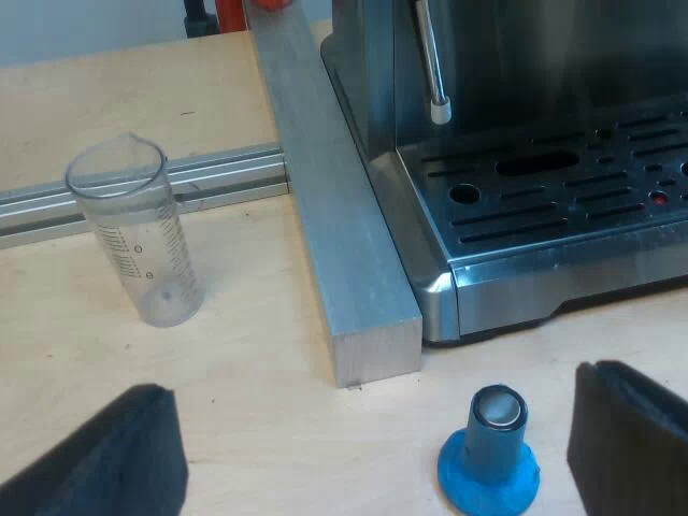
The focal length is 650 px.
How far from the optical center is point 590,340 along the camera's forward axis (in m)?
0.392

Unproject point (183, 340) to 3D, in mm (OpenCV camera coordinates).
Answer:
(-106, 41, 411)

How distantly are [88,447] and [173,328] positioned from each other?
1.095 feet

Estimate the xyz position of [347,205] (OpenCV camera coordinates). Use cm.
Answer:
(-0.3, -4.3, 40.7)

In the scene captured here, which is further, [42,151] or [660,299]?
[42,151]

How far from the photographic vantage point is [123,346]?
1.344 ft

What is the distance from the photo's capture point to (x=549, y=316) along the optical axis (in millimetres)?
407

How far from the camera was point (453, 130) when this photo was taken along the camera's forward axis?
1.453 feet

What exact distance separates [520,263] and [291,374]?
0.148m

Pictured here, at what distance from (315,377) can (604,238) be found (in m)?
0.185

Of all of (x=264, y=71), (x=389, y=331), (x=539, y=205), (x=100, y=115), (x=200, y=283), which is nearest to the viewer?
(x=389, y=331)

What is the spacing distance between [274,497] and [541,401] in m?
0.154

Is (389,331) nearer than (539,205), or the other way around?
(389,331)

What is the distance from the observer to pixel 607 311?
16.01 inches

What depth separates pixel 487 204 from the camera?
15.51 inches

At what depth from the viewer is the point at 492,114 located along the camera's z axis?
44.3 centimetres

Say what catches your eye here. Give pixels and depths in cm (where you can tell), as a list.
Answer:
- clear measuring glass [134, 231]
- thinner rail [216, 183]: 48.6 cm
- blue tamper [489, 453]: 29.4 cm
- thick aluminium bar [332, 216]: 40.0 cm
- espresso machine [538, 183]: 40.6 cm

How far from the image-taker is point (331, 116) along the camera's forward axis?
47.7cm
